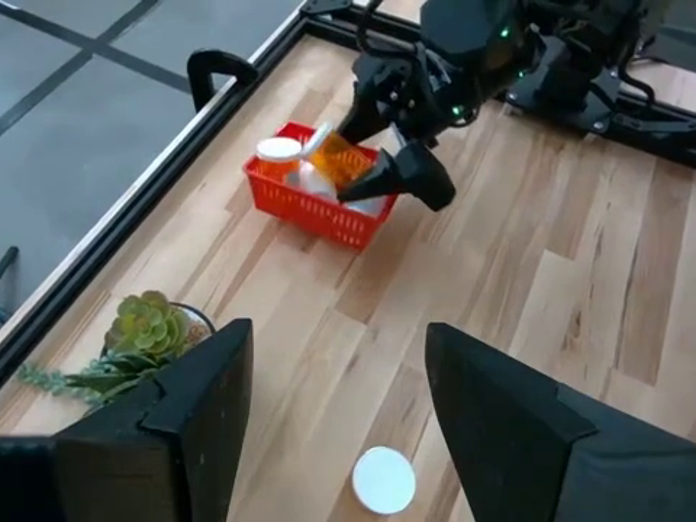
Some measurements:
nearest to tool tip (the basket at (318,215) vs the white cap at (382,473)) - The white cap.
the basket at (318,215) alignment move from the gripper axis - 0.2 inches to the right / 2.5 inches down.
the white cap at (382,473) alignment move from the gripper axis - 1.8 inches to the right / 8.0 inches down.
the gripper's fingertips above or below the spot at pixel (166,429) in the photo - Above.
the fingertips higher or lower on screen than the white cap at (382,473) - Higher.
